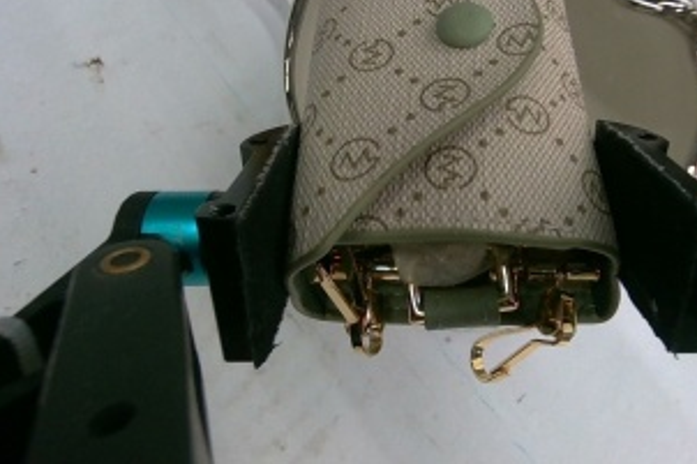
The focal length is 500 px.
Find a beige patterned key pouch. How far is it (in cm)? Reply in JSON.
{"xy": [453, 225], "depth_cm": 8.6}
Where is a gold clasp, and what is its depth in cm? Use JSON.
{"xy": [559, 324], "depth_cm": 9.2}
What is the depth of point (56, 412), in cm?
4.8
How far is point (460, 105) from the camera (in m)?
0.093
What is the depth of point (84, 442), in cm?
4.5
